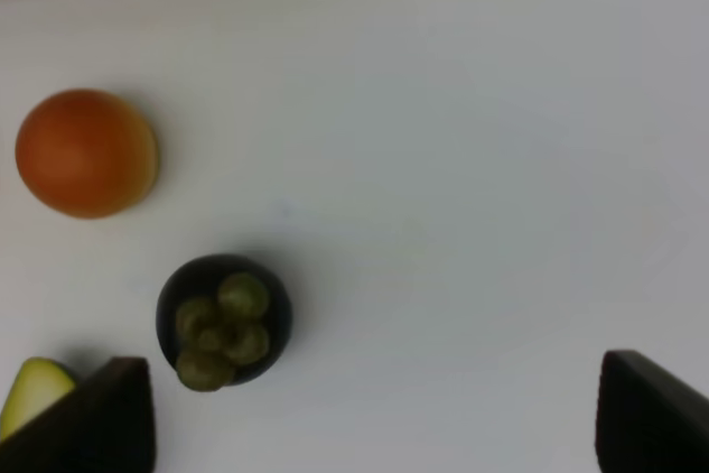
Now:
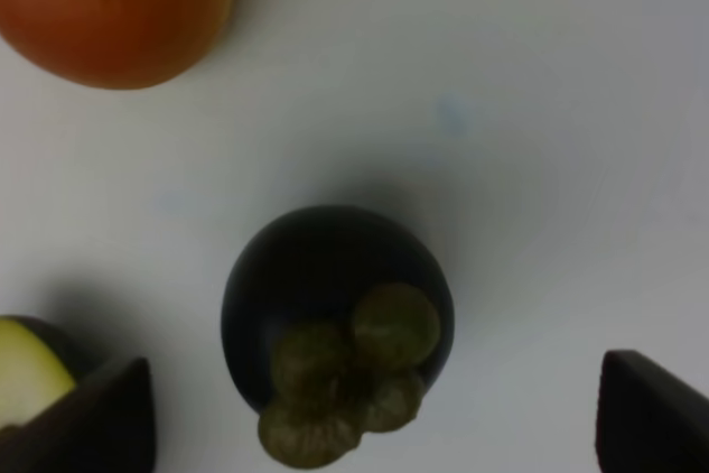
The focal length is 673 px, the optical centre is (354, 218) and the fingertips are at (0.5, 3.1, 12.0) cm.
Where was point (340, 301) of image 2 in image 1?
[213, 288]
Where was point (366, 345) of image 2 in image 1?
[225, 305]
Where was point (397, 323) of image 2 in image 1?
[240, 290]
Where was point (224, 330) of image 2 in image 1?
[157, 328]
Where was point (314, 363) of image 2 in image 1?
[198, 314]
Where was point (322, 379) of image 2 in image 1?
[205, 326]
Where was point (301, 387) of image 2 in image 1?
[194, 330]
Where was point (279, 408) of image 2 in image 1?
[185, 351]
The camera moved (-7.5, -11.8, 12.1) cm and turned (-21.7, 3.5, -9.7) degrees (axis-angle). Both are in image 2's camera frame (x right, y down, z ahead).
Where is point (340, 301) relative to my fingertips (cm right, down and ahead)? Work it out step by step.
Same point in image 1: (213, 288)
Lens distortion: small
Without the rotation = (213, 288) rotated by (21.7, -3.5, 9.7) degrees = (175, -2)
Shift in y = -2 - 301 = -303 px
Pixels from centre = -2 - 218 = -220 px
Depth = (focal length · move down - pixels from centre · move ahead) / shift = (673 · (-11.8) - (-220) · 12.1) / (-303) = (-7941.4 - (-2662)) / (-303) = -5279.4 / (-303) = 17.4 cm
Right of the camera = (x - centre x) · depth / focal length = (340 - 354) · 17.4 / 673 = -0.4 cm
Down from the camera = (y - centre y) · depth / focal length = (301 - 218) · 17.4 / 673 = 2.1 cm
From the fingertips = (right, down, depth) - fingertips = (-0.4, 2.1, 17.4) - (0.5, 3.1, 12.0) = (-0.9, -1.0, 5.4) cm
Between the fingers? no
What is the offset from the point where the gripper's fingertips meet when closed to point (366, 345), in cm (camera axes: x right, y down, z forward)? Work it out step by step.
Same point in image 1: (225, 305)
Lens distortion: small
Without the rotation = (225, 305) rotated by (21.7, -3.5, 9.7) degrees = (186, 18)
Shift in y = 18 - 345 = -327 px
Pixels from centre = 18 - 218 = -200 px
Depth = (focal length · move down - pixels from centre · move ahead) / shift = (673 · (-11.8) - (-200) · 12.1) / (-327) = (-7941.4 - (-2420)) / (-327) = -5521.4 / (-327) = 16.9 cm
Right of the camera = (x - centre x) · depth / focal length = (366 - 354) · 16.9 / 673 = 0.3 cm
Down from the camera = (y - centre y) · depth / focal length = (345 - 218) · 16.9 / 673 = 3.2 cm
From the fingertips = (right, down, depth) - fingertips = (0.3, 3.2, 16.9) - (0.5, 3.1, 12.0) = (-0.2, 0.1, 4.9) cm
Between the fingers? no
